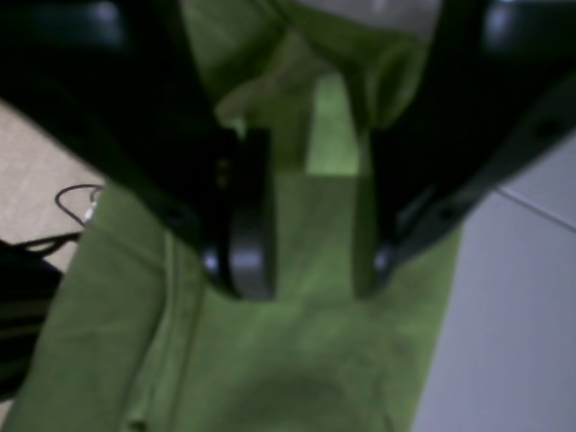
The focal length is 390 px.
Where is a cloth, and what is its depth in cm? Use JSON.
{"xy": [212, 407], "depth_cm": 15.3}
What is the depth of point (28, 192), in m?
0.936
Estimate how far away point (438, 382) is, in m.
0.155
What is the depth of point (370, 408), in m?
0.150
